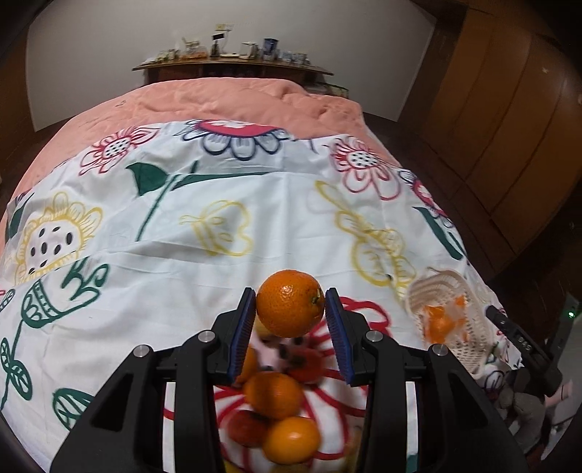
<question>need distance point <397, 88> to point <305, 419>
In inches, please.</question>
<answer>It comes to 141.4 inches.</answer>
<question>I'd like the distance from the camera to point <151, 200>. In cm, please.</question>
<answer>Roughly 23.4 centimeters.</answer>
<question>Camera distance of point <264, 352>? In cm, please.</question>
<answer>The camera is 16.5 centimeters from point <264, 352>.</answer>
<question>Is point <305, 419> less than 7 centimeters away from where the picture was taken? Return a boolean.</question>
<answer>false</answer>
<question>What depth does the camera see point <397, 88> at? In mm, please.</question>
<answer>The camera is 2410 millimeters from point <397, 88>.</answer>
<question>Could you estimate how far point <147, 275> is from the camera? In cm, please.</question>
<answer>About 16.9 centimeters from the camera.</answer>
